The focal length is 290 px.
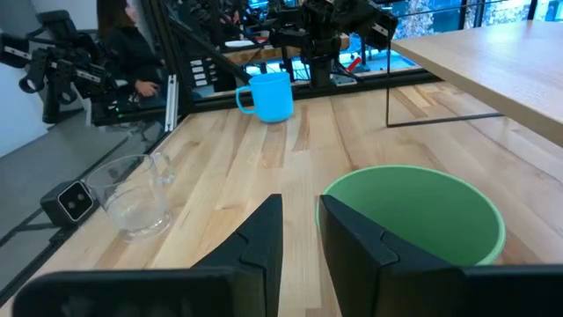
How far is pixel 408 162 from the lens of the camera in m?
0.404

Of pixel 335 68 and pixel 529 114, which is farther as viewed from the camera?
pixel 335 68

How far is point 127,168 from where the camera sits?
34.9 cm

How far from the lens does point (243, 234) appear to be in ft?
0.237

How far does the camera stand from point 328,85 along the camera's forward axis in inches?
28.32

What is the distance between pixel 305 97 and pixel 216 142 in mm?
272

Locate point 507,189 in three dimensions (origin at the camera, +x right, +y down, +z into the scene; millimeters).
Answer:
(260, 36, 323)

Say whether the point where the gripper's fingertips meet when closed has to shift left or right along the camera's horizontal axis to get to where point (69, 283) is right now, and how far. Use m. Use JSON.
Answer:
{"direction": "left", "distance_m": 0.036}

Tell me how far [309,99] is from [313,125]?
175mm

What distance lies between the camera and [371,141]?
0.477m

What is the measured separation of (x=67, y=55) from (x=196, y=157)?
1.259ft

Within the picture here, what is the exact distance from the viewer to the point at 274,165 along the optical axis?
45.6cm

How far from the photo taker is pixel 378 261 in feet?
0.206

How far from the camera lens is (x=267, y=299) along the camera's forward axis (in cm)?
6.1

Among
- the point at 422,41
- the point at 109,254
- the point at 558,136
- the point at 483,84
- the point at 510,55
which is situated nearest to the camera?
the point at 558,136

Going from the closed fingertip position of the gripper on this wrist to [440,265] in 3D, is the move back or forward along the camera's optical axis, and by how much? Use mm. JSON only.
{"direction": "back", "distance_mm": 48}

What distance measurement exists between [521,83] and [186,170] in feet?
1.454

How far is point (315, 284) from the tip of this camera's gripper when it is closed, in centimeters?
17.6

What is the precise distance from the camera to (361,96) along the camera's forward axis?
2.239 ft

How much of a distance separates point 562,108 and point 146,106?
840mm

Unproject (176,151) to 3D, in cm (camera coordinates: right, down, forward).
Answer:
(-20.4, -1.3, 56.7)

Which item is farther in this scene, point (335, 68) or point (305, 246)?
point (335, 68)

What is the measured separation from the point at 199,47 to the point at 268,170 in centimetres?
43.4

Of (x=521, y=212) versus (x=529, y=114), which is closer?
(x=529, y=114)

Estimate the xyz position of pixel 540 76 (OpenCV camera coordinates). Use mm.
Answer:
(191, -60, 208)

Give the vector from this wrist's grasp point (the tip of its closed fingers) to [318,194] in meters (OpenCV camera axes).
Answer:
(0.039, 0.029, 0.264)

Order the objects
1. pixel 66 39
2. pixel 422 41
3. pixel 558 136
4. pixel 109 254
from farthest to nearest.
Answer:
pixel 66 39 > pixel 422 41 > pixel 109 254 > pixel 558 136
